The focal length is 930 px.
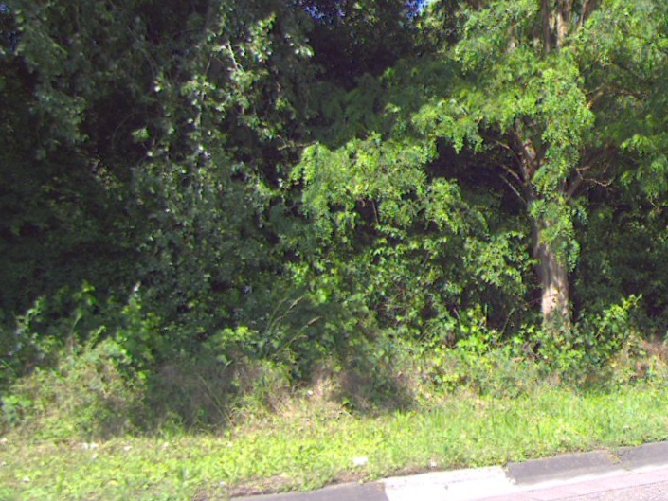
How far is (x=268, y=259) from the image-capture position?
1198 centimetres

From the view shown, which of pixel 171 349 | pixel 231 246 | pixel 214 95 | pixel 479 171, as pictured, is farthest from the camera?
pixel 479 171

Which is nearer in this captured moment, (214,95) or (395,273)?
(395,273)

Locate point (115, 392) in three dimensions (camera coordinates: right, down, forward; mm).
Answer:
(-1931, 1215, 8598)

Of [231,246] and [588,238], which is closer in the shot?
[231,246]

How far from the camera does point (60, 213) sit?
479 inches

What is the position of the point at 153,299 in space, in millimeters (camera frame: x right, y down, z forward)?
(-2045, 536, 10952)

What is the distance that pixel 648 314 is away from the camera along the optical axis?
44.5 ft

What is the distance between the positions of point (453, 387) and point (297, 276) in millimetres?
2759

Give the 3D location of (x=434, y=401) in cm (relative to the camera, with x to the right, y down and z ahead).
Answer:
(102, 145, 931)

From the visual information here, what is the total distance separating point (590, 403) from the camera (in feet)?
26.8

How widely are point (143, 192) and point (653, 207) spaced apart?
8583mm

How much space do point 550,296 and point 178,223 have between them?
5950mm

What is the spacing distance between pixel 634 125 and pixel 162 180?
6.08 meters

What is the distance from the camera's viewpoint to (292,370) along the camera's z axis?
33.0 feet

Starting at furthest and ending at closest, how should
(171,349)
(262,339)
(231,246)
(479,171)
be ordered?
(479,171) → (231,246) → (262,339) → (171,349)

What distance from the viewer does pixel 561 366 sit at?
12.2 m

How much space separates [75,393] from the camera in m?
8.64

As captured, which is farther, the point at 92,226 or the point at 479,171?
the point at 479,171

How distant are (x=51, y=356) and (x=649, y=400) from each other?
5.68 m

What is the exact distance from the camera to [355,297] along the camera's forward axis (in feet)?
35.5

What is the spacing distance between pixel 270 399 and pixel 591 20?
16.2 feet

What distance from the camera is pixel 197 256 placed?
35.6 ft
